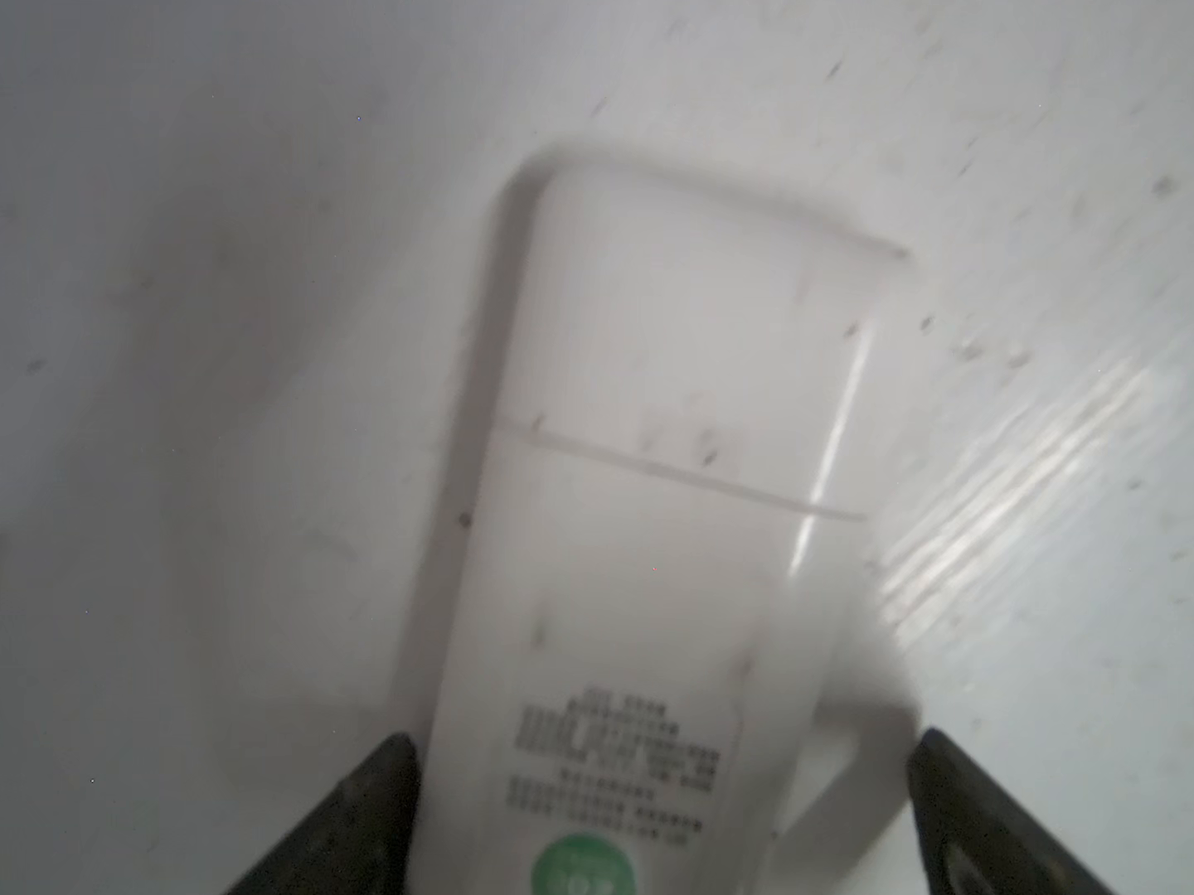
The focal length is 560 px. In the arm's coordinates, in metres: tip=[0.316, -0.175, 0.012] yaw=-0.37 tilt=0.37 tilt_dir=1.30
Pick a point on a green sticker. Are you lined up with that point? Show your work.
Green sticker: at (583, 878)
Going straight down, the gripper lands at: (655, 760)
Offset right in the image: about -0.009 m
Offset up in the image: about -0.009 m
Image right, in the arm's axes = (cos(yaw), sin(yaw)) = (cos(-0.37), sin(-0.37)) = (0.932, -0.362)
Image up, in the arm's axes = (-sin(yaw), cos(yaw)) = (0.362, 0.932)
Move = offset right * image right + offset up * image up = -0.009 * (0.932, -0.362) + (-0.009) * (0.362, 0.932) = (-0.012, -0.005) m
Target = tip + move = (0.316, -0.175) + (-0.012, -0.005) = (0.304, -0.180) m
Distance to move = sqrt((-0.012)^2 + (-0.005)^2) = 0.013 m
Lined up (within 0.02 m)? 0.013 < 0.02, so yes
